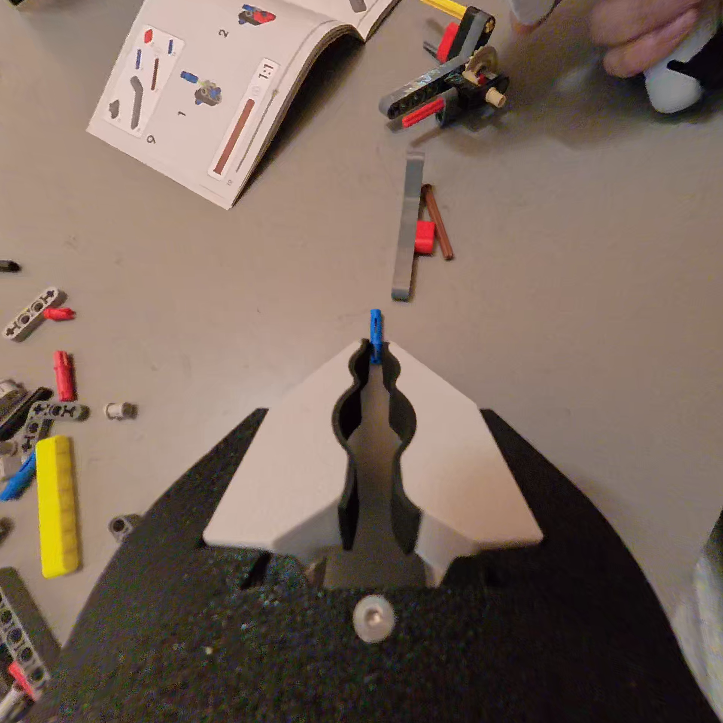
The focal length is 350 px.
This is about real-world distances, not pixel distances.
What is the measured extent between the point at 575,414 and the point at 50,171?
0.293m

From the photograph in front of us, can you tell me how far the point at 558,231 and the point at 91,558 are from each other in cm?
24.7

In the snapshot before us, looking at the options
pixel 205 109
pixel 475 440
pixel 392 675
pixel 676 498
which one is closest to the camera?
pixel 392 675

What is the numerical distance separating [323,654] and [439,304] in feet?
0.451

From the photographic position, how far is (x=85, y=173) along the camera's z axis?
0.201 meters

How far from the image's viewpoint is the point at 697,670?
0.449 feet

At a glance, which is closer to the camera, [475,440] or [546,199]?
[475,440]

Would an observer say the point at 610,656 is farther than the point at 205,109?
No

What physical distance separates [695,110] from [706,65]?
0.024m

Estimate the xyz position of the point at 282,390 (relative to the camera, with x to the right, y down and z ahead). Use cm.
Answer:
(-3.4, 1.3, 15.4)

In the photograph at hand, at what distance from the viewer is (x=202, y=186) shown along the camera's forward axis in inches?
7.43

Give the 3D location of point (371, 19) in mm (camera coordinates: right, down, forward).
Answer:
(7, -195, 210)

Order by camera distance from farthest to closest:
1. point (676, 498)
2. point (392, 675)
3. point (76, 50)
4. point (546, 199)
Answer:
point (76, 50)
point (546, 199)
point (676, 498)
point (392, 675)

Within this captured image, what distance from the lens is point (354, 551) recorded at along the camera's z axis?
13.1cm

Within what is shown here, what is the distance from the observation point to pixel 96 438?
0.155 metres

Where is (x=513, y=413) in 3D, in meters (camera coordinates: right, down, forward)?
(0.064, 0.022, 0.140)

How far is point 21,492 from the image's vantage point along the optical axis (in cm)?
15.1

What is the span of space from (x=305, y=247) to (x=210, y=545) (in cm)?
14.2

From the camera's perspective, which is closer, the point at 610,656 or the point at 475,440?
the point at 610,656

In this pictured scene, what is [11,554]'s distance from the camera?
0.144m

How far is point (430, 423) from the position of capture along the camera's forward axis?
0.296 feet

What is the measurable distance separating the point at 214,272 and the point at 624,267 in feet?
0.628

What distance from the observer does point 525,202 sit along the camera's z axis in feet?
0.555
